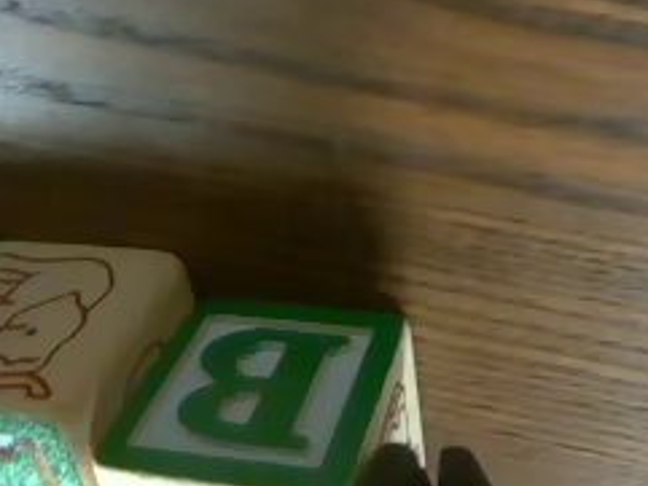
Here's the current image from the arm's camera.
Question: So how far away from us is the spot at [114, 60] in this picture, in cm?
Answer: Roughly 10.5 centimeters.

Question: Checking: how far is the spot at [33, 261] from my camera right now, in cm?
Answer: Roughly 12.2 centimeters.

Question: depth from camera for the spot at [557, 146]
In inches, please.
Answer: Roughly 3.7 inches.

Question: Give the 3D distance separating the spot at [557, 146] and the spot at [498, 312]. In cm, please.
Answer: Roughly 2.5 centimeters.

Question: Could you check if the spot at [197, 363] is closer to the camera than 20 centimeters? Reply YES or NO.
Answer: YES.

